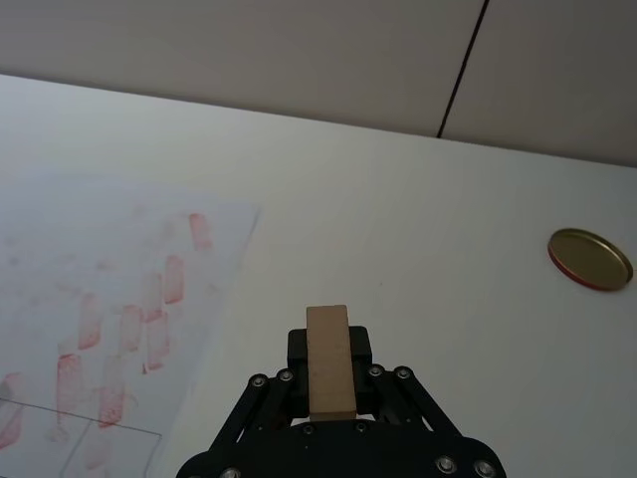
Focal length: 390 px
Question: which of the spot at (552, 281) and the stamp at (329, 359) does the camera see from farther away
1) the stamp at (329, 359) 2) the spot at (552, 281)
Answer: 2

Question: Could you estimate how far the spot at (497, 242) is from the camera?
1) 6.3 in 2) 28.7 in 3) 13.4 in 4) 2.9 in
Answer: 3

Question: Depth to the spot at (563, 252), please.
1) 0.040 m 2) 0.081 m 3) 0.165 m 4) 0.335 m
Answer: 4

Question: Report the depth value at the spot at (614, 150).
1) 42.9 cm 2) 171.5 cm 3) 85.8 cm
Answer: 1

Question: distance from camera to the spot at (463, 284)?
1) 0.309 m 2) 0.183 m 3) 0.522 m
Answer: 1

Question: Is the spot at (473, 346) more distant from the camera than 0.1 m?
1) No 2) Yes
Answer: 2

